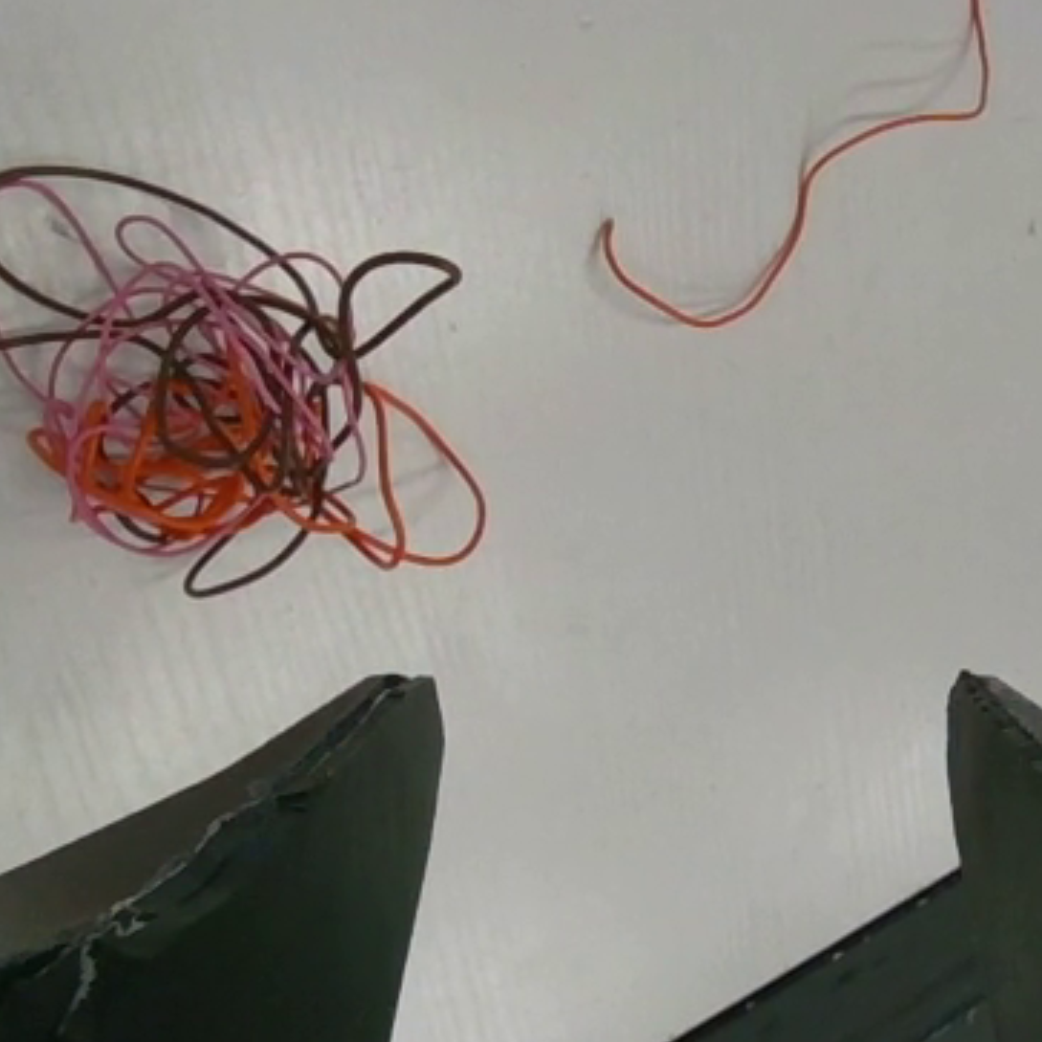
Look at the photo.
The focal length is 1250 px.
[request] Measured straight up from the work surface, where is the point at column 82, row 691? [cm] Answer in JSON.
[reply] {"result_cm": 0.0}
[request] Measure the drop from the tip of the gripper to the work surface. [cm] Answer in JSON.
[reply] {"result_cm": 16.7}
